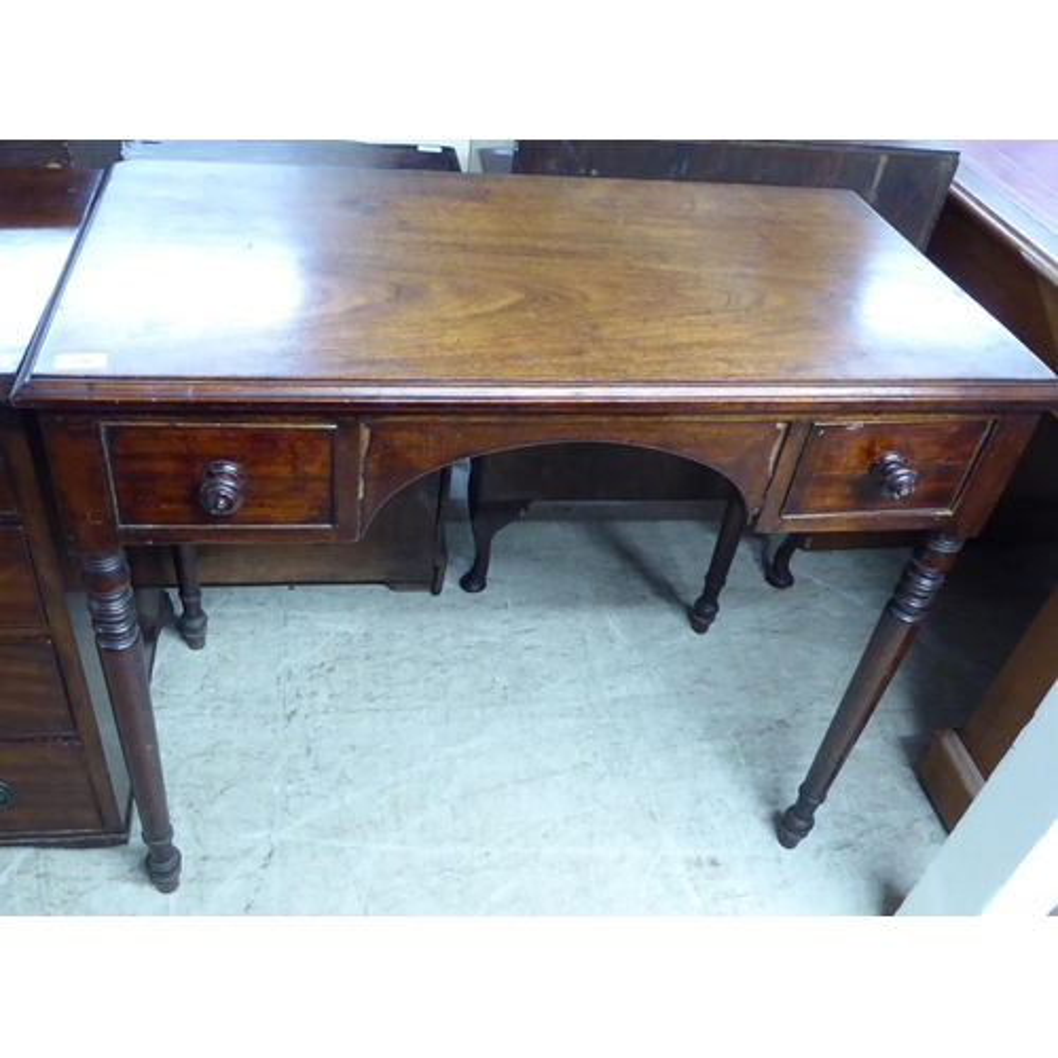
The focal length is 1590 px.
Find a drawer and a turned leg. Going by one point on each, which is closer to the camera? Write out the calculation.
Drawer: at (221, 475), depth ≈ 179.6 cm
Turned leg: at (132, 707), depth ≈ 198.9 cm
Compare the depths: 179.6 < 198.9
Closer: drawer
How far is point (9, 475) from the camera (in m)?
1.841
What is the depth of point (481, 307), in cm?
186.4
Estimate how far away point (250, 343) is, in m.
1.771
